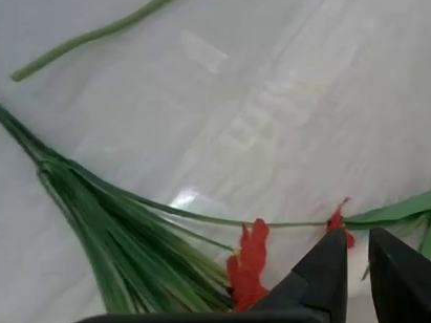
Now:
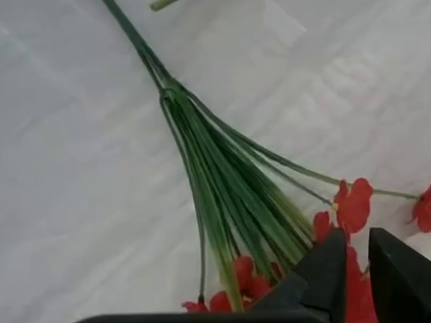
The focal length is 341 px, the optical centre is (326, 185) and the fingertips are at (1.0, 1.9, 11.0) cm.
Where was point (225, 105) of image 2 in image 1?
[118, 166]
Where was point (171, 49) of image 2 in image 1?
[48, 116]
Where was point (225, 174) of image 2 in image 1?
[119, 240]
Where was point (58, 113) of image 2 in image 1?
out of view
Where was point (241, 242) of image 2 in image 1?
[149, 306]
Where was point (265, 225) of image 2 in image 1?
[170, 286]
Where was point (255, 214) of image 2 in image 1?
[157, 276]
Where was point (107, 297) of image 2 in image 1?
out of view
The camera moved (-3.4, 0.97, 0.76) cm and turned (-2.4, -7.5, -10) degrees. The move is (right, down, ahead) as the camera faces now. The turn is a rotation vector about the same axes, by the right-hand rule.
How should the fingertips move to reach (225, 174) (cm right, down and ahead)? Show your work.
Match in image 1: (119, 240)
Lens distortion: small
Without the rotation = (119, 240) rotated by (2.4, 7.5, 10) degrees = (172, 192)
Disparity in x = 172 − 225 = -53 px
Pixels from centre = 172 − 326 = -154 px
Depth = (focal length × move right − pixels from centre × move ahead) / disparity = (341 × (-3.4) − (-154) × 0.76) / (-53) = (-1159.4 − (-117.04)) / (-53) = -1042.36 / (-53) = 19.7 cm
Right of the camera = (x − centre x) × depth / focal length = (225 − 326) × 19.7 / 341 = -5.8 cm
Down from the camera = (y − centre y) × depth / focal length = (174 − 185) × 19.7 / 341 = -0.6 cm
Offset = (right, down, depth) − fingertips = (-5.8, -0.6, 19.7) − (1.0, 1.9, 11.0) = (-6.8, -2.5, 8.7) cm
Between the fingers? no
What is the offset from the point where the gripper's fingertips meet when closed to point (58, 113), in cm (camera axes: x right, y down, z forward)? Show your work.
Match in image 1: out of view, so can't triangulate
Depth ≈ 19.1 cm
Right of the camera ≈ -15.2 cm
Down from the camera ≈ -4.1 cm
Offset = (right, down, depth) − fingertips = (-15.2, -4.1, 19.1) − (1.0, 1.9, 11.0) = (-16.2, -6.0, 8.1) cm
Between the fingers? no
